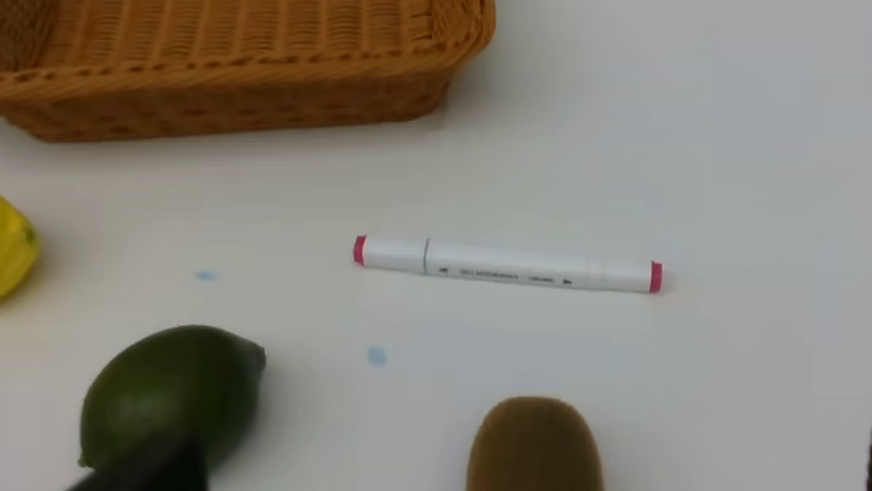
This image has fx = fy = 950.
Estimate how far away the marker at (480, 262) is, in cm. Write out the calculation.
True size ≈ 15.4 cm
Opposite edges: (353, 249), (661, 281)
Size in the image = √((661 − 353)² + (281 − 249)²) = 310 px
Depth = focal length × true size ÷ size in the image = 950 × 15.4 ÷ 310 = 47.2 cm
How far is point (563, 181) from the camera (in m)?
0.524
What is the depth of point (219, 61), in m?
0.481
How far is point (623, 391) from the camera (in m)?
0.436
